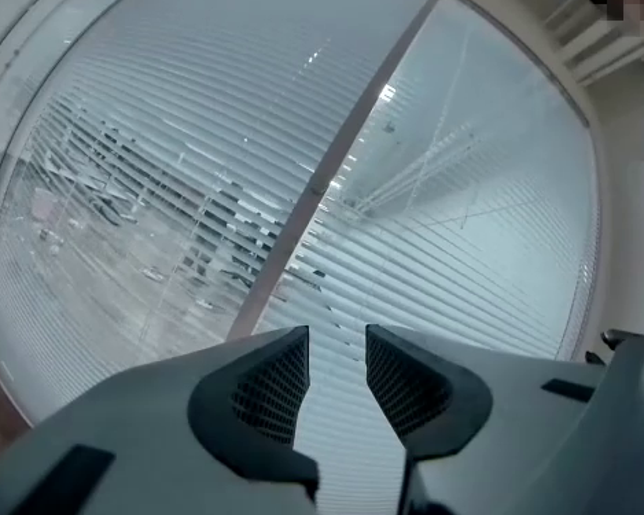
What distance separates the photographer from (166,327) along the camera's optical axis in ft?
1.003

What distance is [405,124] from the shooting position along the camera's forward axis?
0.331 m

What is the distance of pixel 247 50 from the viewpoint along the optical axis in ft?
0.929

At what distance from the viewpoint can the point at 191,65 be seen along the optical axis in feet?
0.901

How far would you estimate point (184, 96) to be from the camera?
28.3cm

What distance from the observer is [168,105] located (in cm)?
28.2

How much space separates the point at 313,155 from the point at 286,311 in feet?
0.844

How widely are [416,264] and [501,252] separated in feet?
0.765

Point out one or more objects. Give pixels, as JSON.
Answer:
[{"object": "mullion", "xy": [323, 187]}]

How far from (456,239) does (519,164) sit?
314 mm

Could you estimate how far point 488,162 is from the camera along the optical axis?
35.5cm

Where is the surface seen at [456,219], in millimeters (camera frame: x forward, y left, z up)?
(357, -266, 71)

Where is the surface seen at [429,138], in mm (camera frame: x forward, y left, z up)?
(338, -213, 235)

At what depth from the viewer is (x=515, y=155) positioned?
0.363 m

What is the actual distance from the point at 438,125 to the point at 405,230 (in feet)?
0.794
